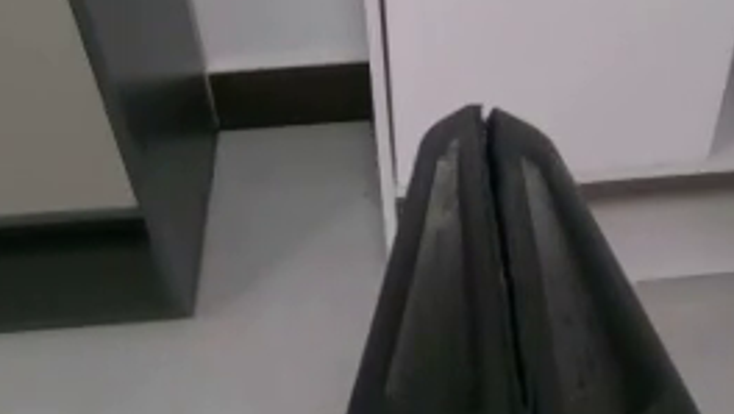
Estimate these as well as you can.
Let me know the depth of the spot at pixel (657,234). (Unit: inches) Digits only. -> 30.1
From where the camera sits, does the spot at pixel (237,187) lie nearer than the spot at pixel (699,273)? Return a boolean. -> false
dist the spot at pixel (298,215) to the spot at pixel (193,87)? (Unit: inches) Digits only. -> 6.0
Find the depth of the spot at pixel (123,37). (Unit: inches) Digits only. -> 25.0
How far away does the spot at pixel (193,87) sit from the point where this was shot? (Unit: inches) Digits only. -> 33.3
